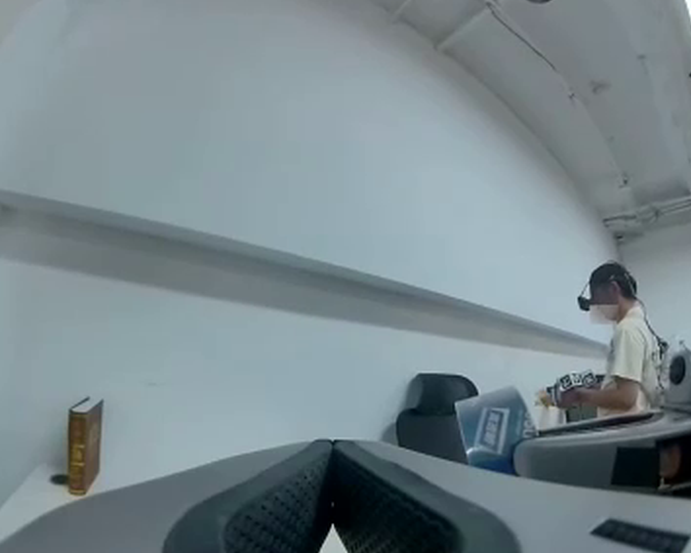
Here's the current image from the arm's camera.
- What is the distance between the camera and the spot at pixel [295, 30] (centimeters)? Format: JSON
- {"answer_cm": 104.1}
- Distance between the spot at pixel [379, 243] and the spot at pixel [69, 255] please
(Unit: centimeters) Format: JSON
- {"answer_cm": 101.0}
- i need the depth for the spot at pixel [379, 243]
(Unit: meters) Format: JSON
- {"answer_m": 1.083}
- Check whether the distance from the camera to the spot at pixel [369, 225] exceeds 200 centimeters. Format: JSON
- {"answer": false}
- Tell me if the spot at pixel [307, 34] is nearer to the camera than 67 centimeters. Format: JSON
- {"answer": false}
